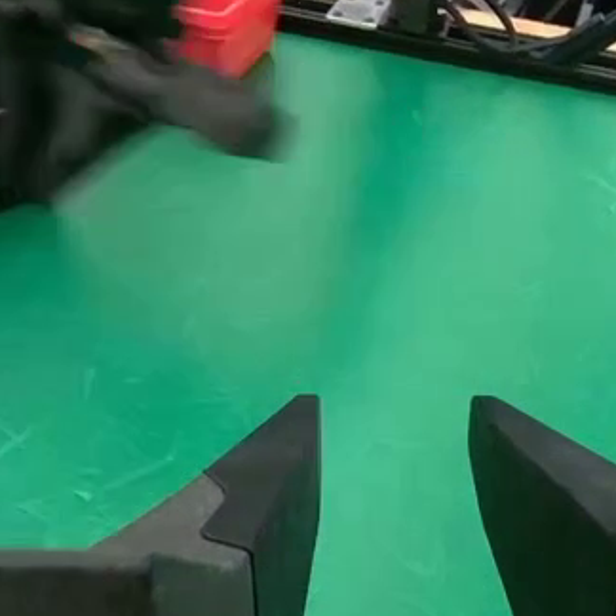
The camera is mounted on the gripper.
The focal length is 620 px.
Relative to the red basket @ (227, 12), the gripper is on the right.
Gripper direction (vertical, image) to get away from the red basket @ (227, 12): down.
